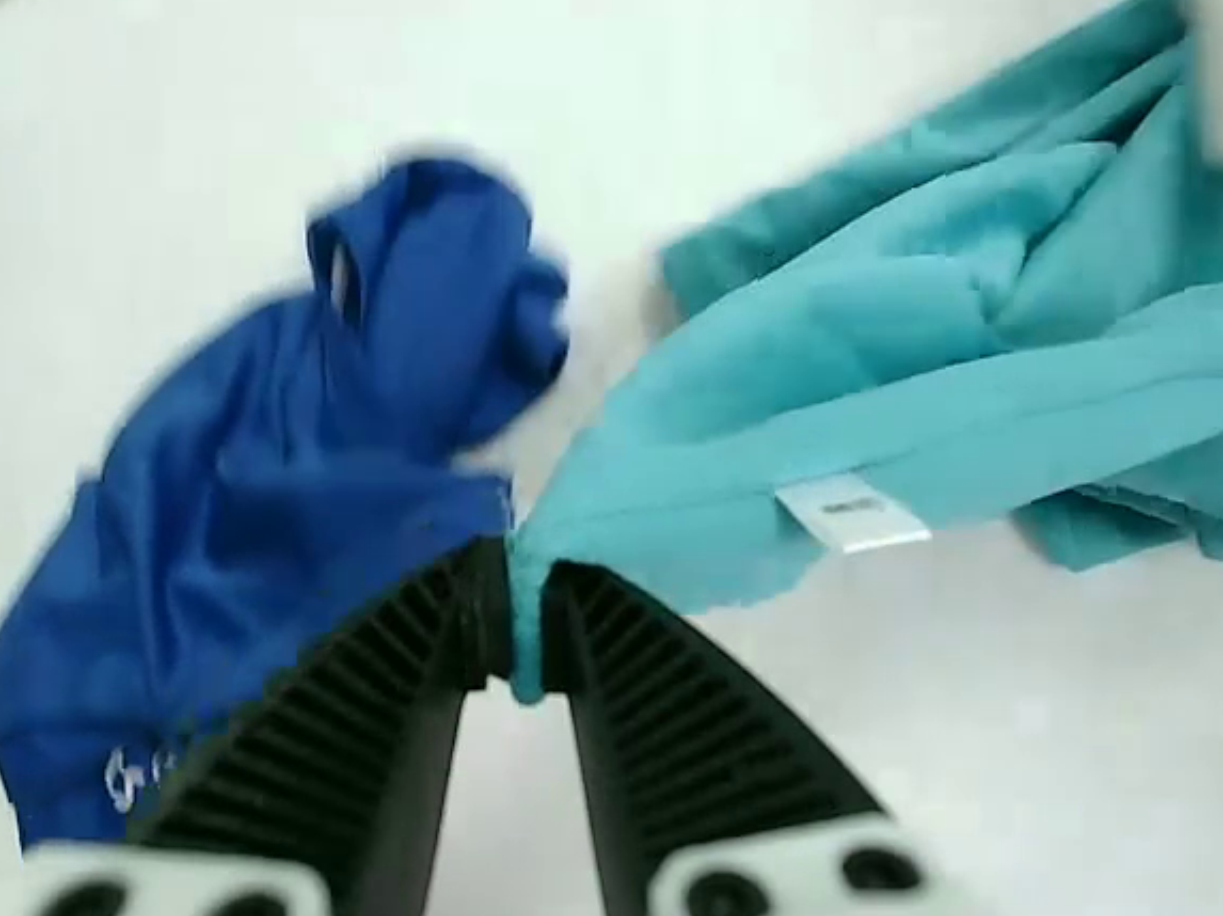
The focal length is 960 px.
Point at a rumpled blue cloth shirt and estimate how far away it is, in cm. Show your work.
Position in the image: (272, 492)
Endpoints: (9, 795), (530, 246)
Apparent size = sqrt((530 - 9)^2 + (795 - 246)^2) = 757 px
Real size: about 26.1 cm
Distance from the camera = focal length * real size / apparent size = 960 * 26.1 / 757 = 33.1 cm
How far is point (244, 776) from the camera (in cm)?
8.8
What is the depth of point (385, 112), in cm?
37.7
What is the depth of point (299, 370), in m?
0.341
